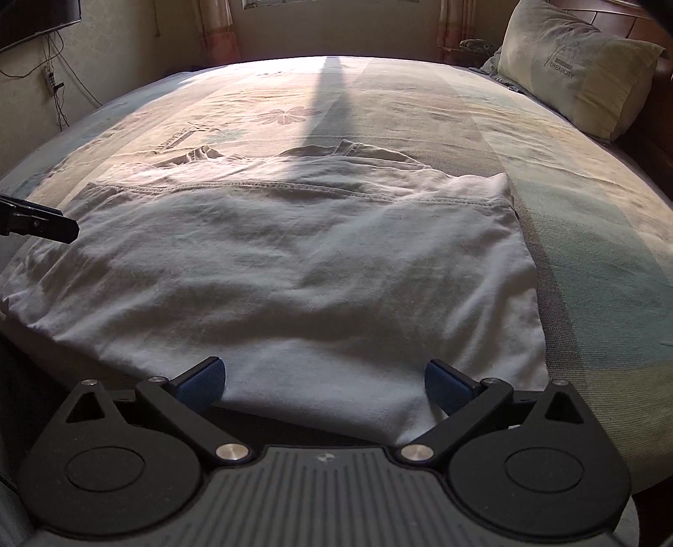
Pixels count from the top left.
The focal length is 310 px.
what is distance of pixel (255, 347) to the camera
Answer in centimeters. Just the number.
14.9
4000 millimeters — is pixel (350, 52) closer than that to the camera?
Yes.
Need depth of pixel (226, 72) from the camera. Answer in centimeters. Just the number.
95.5
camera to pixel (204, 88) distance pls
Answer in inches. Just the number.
28.1
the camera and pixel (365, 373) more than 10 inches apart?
No.
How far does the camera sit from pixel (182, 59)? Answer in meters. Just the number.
1.926
